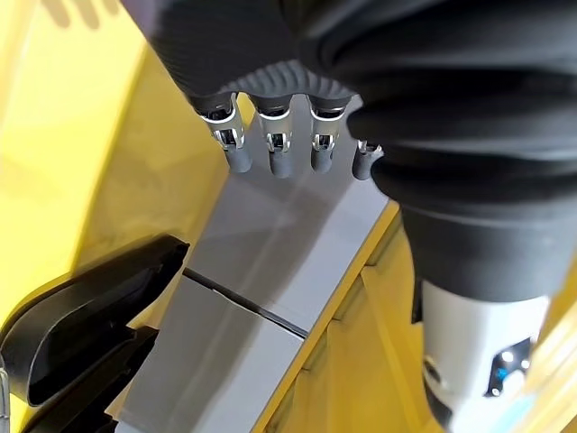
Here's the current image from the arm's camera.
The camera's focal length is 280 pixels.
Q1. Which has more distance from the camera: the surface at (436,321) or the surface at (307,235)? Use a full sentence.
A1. Between the surface at (307,235) and the surface at (436,321), the more distant from the lens is the surface at (307,235).

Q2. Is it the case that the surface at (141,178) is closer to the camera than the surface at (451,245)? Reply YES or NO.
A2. NO

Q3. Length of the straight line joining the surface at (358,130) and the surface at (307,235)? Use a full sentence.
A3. The surface at (358,130) and the surface at (307,235) sit about 26.7 inches from each other.

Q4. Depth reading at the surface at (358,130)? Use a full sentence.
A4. The camera sees the surface at (358,130) at a depth of 2.6 inches.

